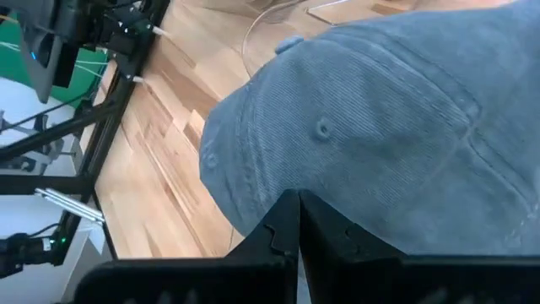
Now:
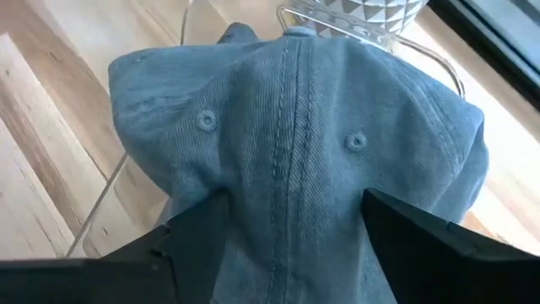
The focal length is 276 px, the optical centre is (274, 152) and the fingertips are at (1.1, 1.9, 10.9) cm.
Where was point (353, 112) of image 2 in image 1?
[313, 101]
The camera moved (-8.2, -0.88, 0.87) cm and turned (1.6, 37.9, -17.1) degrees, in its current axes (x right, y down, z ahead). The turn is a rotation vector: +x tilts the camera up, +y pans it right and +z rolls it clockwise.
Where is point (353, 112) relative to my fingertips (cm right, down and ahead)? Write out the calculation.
Match in image 1: (313, 101)
Lens distortion: small
Without the rotation = (313, 101) rotated by (-1.6, -37.9, 17.1) degrees = (134, 89)
Disparity in x = 134 − 353 = -219 px
Pixels from centre = 134 − 274 = -140 px
Depth = (focal length × move right − pixels from centre × move ahead) ÷ disparity = (276 × (-8.2) − (-140) × 0.87) ÷ (-219) = (-2263.2 − (-121.8)) ÷ (-219) = -2141.4 ÷ (-219) = 9.8 cm
Right of the camera = (x − centre x) × depth ÷ focal length = (353 − 274) × 9.8 ÷ 276 = 2.8 cm
Down from the camera = (y − centre y) × depth ÷ focal length = (112 − 152) × 9.8 ÷ 276 = -1.4 cm
From the fingertips = (right, down, depth) − fingertips = (2.8, -1.4, 9.8) − (1.1, 1.9, 10.9) = (1.7, -3.3, -1.1) cm
If I closed now, would that point be between the fingertips? no
